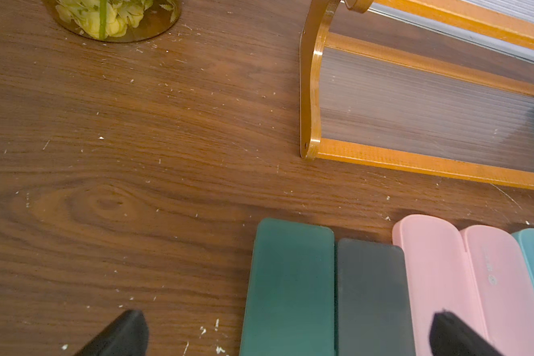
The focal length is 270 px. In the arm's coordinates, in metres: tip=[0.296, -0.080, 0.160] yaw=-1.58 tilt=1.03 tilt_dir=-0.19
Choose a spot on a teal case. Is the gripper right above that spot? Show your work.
Teal case: pixel (286, 342)
Spot straight below the gripper: (247, 327)
Gap right in the picture ≈ 0.031 m
Gap up in the picture ≈ -0.010 m
Picture right, in the arm's axes = (cos(yaw), sin(yaw)) = (cos(-1.58), sin(-1.58)) = (-0.009, -1.000)
Picture up, in the arm's axes = (-sin(yaw), cos(yaw)) = (1.000, -0.009)
Move = gap right × picture right + gap up × picture up = 0.031 × (-0.009, -1.000) + (-0.010) × (1.000, -0.009) = (-0.010, -0.031) m
New position = tip + move = (0.296, -0.080) + (-0.010, -0.031) = (0.286, -0.111) m
Length of the move = √((-0.010)² + (-0.031)²) = 0.033 m
Lined up (within 0.02 m)? 0.033 ≥ 0.02, so no
